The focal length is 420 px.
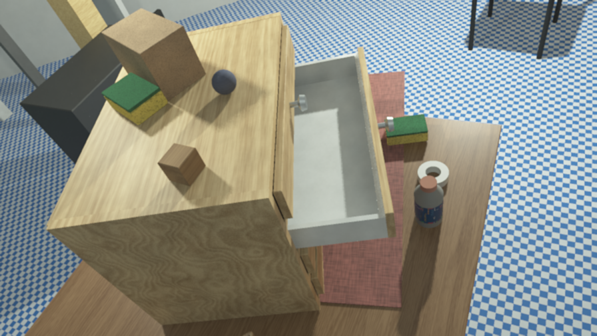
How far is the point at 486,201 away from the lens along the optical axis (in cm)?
83.7

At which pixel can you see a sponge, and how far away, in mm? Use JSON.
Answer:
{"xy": [408, 130], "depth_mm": 963}

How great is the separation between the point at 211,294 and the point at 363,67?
0.50 meters

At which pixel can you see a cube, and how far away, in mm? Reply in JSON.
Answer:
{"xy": [182, 164], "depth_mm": 539}

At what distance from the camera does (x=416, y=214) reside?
32.26 inches

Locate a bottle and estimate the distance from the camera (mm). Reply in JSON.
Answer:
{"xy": [428, 203], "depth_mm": 770}

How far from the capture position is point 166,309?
761mm

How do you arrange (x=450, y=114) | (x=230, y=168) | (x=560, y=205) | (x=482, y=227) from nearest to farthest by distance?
(x=230, y=168) → (x=482, y=227) → (x=560, y=205) → (x=450, y=114)

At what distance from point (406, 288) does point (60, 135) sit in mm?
1633

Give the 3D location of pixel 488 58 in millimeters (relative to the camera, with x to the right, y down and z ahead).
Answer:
(1129, -651, 2495)

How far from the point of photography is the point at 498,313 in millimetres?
1548

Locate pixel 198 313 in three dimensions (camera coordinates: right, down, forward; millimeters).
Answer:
(-185, 269, 776)

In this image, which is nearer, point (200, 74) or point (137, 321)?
point (200, 74)

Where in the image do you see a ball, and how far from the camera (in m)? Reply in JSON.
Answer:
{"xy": [224, 82], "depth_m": 0.654}

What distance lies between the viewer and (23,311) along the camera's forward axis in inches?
80.61

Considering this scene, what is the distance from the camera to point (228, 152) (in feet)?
1.94

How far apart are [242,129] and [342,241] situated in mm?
226

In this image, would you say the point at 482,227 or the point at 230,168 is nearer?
the point at 230,168

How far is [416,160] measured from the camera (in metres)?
0.95

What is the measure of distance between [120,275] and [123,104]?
10.68 inches

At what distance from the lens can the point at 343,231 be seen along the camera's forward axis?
0.62 m
